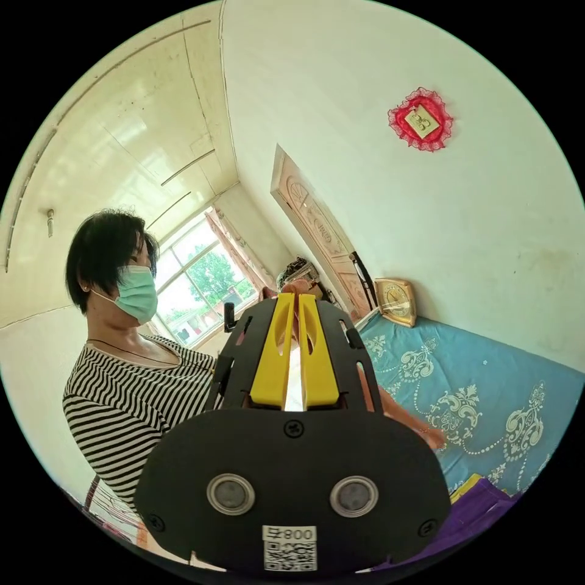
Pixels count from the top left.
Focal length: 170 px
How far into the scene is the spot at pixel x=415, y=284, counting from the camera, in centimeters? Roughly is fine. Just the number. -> 103
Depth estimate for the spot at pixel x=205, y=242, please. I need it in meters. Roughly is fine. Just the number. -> 3.45
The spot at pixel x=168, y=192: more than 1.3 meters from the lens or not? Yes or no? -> Yes
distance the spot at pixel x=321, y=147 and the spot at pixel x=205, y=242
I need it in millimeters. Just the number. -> 3407
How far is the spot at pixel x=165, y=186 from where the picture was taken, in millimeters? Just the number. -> 1820
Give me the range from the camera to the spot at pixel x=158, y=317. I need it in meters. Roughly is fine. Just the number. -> 3.36
